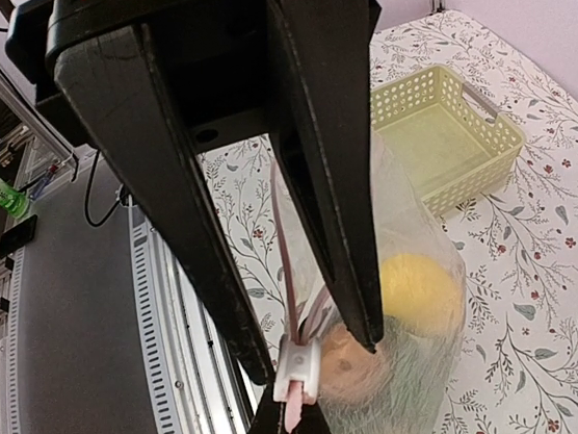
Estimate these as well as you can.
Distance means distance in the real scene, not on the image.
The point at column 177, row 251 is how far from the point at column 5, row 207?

95.2 centimeters

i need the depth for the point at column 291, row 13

6.2 centimeters

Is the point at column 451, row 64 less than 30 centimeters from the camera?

No

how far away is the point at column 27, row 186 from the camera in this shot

82.2 centimeters

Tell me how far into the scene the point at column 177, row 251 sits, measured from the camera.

6.3 centimeters

